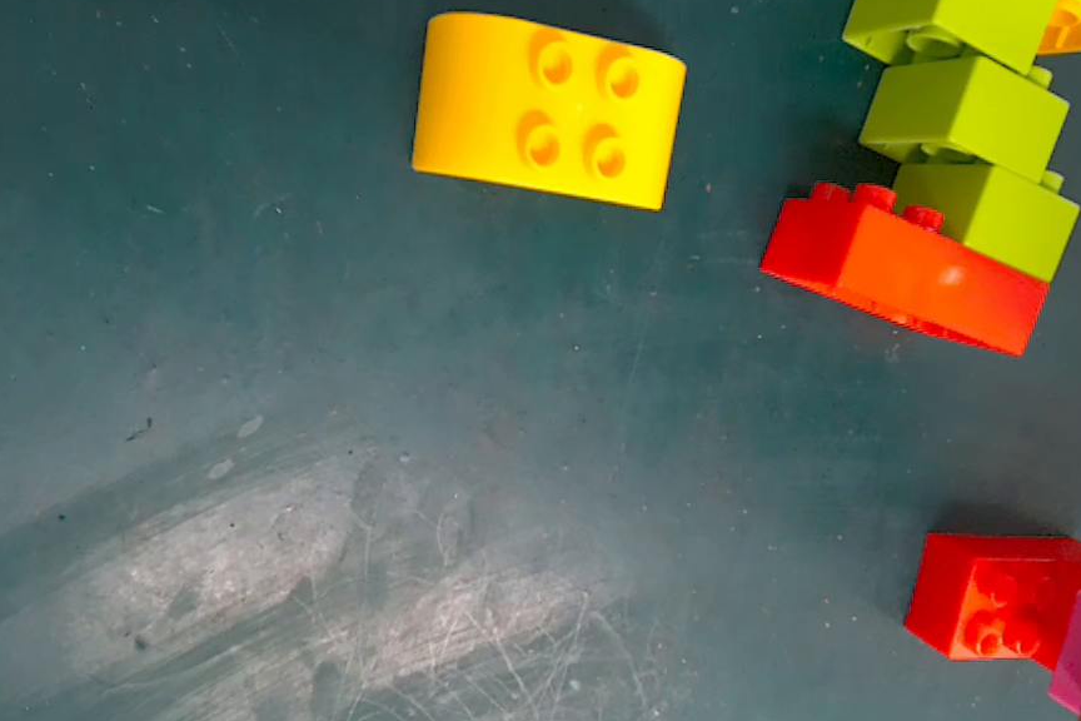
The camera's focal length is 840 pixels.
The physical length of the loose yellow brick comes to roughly 2.3 inches.
